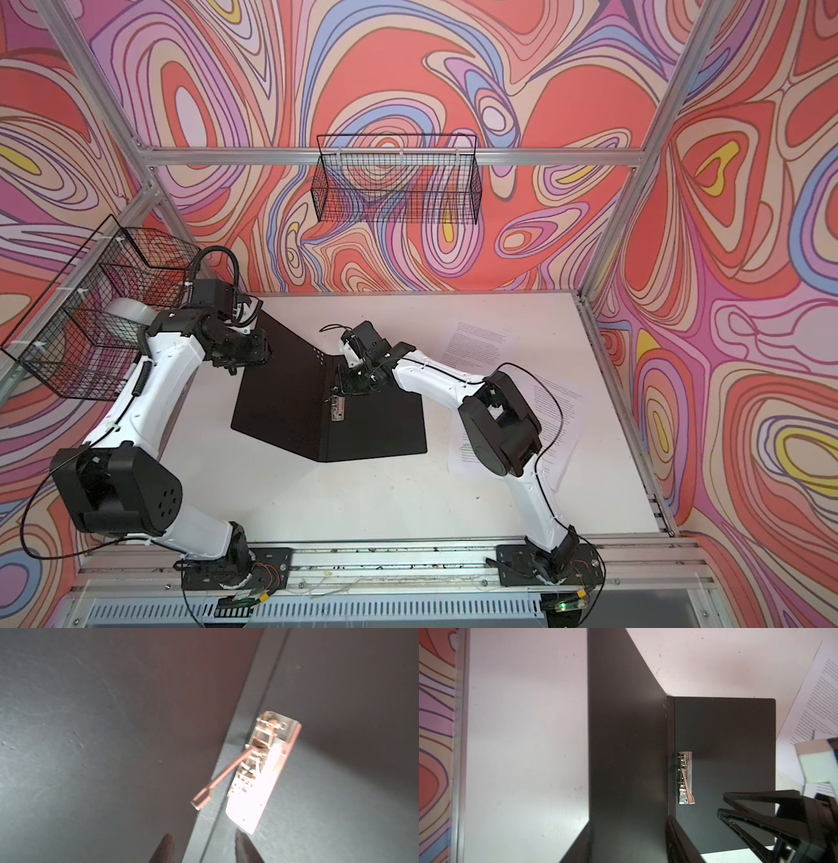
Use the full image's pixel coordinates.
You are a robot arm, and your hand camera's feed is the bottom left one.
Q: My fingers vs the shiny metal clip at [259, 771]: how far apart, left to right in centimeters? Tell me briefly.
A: Approximately 5.0 centimeters to the right.
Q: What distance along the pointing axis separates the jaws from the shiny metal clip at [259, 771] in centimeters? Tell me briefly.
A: 7.1 centimeters.
